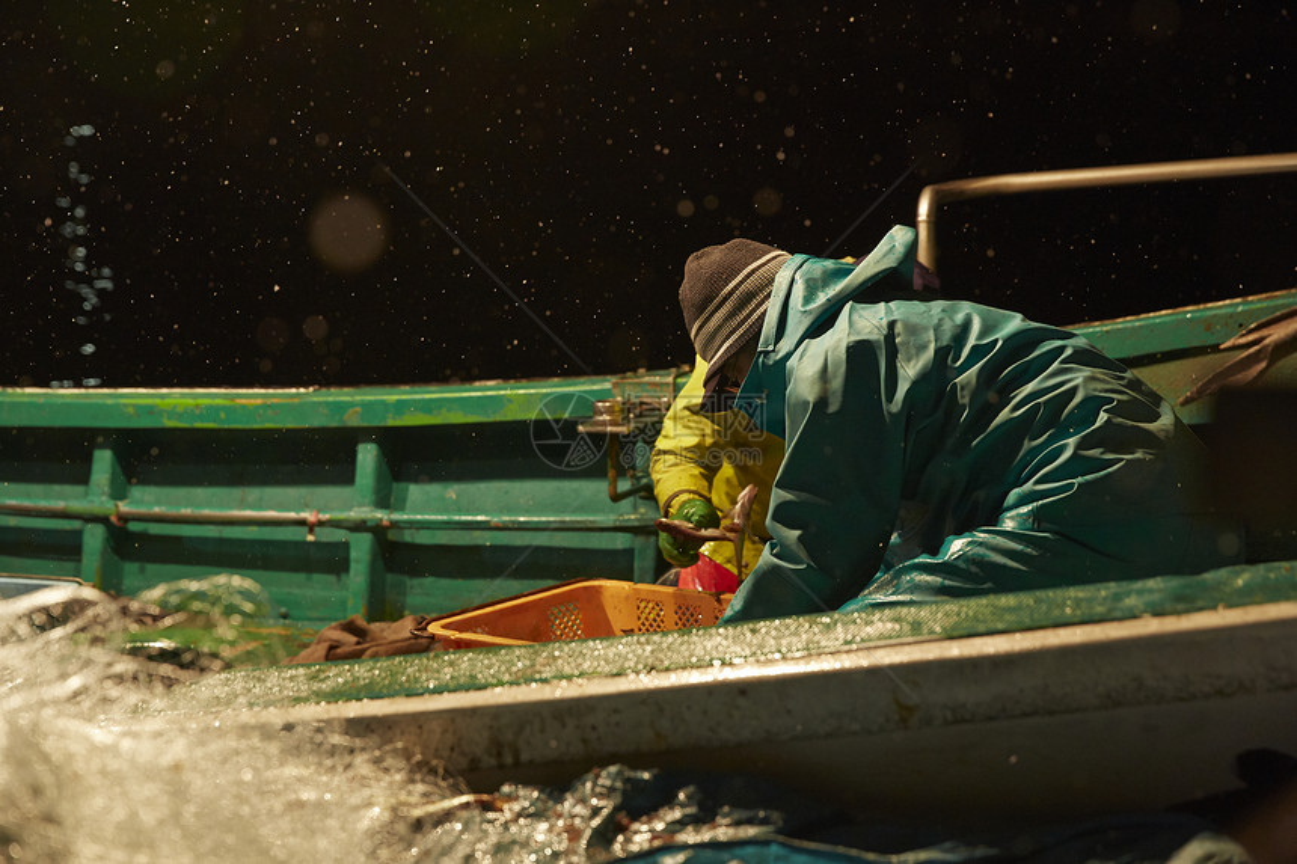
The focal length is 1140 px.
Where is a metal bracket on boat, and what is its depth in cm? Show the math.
Location: (626, 428)
Edges: (617, 499), (631, 395)
Span in pixels = sqrt((631 - 617)^2 + (499 - 395)^2) = 105 px
True span: about 26.3 cm
Distance = focal length * true span / span in pixels = 1140 * 26.3 / 105 = 285.5 cm
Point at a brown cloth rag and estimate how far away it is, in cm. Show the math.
Location: (365, 640)
Edges: (284, 661), (435, 640)
Span in pixels = sqrt((435 - 284)^2 + (661 - 640)^2) = 152 px
True span: about 28.6 cm
Distance = focal length * true span / span in pixels = 1140 * 28.6 / 152 = 214.5 cm
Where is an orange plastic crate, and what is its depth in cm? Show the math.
Location: (578, 612)
Edges: (415, 631), (729, 600)
Span in pixels = sqrt((729 - 415)^2 + (631 - 600)^2) = 316 px
True span: about 60.9 cm
Distance = focal length * true span / span in pixels = 1140 * 60.9 / 316 = 219.7 cm
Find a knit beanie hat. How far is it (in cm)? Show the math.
Location: (727, 299)
Edges: (703, 389), (748, 240)
Span in pixels = sqrt((748 - 703)^2 + (389 - 240)^2) = 156 px
True span: about 25.2 cm
Distance = focal length * true span / span in pixels = 1140 * 25.2 / 156 = 184.2 cm
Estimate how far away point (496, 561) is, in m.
2.978
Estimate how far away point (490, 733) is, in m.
1.236
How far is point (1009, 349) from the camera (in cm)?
152.5
